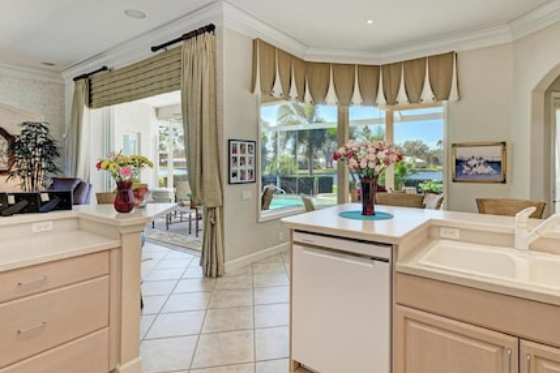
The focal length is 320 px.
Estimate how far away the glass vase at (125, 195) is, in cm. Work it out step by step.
Endpoints: (124, 180), (124, 213)
True span ≈ 23.3 cm
Span in pixels = 213 - 180 = 33 px
Distance from the camera = focal length * true span / span in pixels = 320 * 23.3 / 33 = 225.9 cm
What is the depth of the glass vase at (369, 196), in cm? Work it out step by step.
Endpoints: (368, 176), (370, 216)
True span ≈ 27.1 cm
Span in pixels = sqrt((370 - 368)^2 + (216 - 176)^2) = 40 px
Distance from the camera = focal length * true span / span in pixels = 320 * 27.1 / 40 = 216.8 cm
